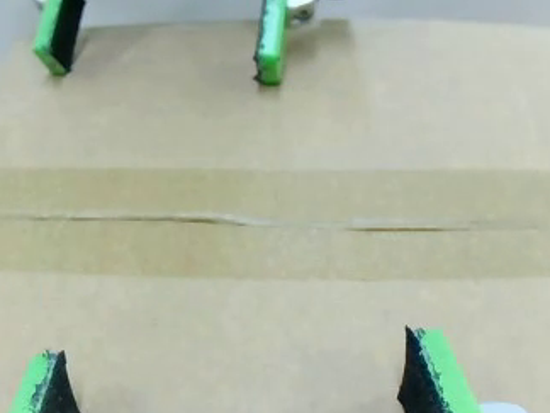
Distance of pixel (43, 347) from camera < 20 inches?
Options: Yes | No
Yes
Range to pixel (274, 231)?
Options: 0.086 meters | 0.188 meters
0.188 meters
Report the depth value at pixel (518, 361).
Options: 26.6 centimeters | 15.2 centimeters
15.2 centimeters
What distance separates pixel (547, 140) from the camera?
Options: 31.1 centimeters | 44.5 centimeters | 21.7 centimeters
21.7 centimeters
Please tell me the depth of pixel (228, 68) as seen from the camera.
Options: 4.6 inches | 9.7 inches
9.7 inches
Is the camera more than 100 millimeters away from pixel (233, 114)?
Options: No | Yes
Yes
